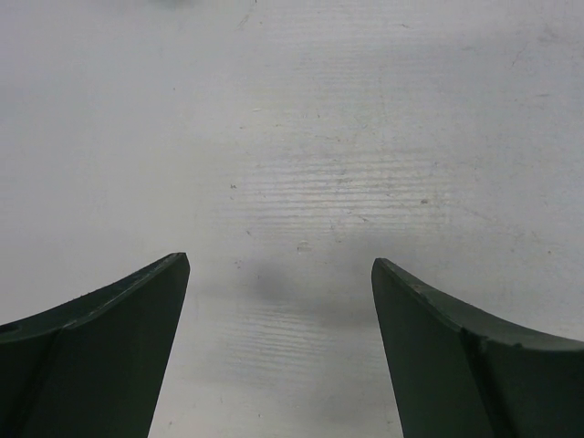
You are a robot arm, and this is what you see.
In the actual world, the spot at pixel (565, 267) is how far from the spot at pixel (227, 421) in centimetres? 20.7 centimetres
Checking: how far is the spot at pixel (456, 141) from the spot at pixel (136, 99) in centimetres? 19.7 centimetres
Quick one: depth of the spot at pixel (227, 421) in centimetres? 21.5 centimetres
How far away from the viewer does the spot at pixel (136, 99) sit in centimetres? 23.1 centimetres
